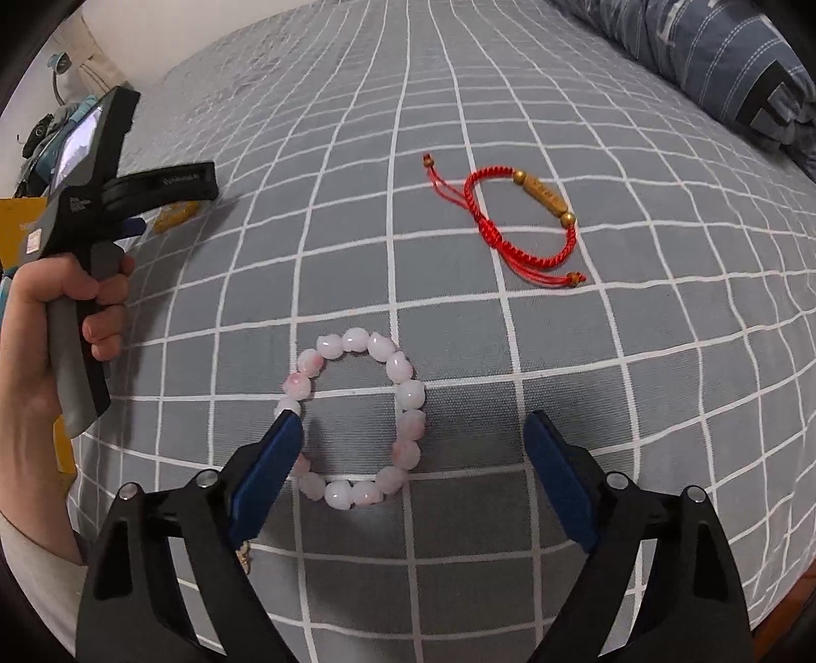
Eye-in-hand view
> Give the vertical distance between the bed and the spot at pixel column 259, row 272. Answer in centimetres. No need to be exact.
0 cm
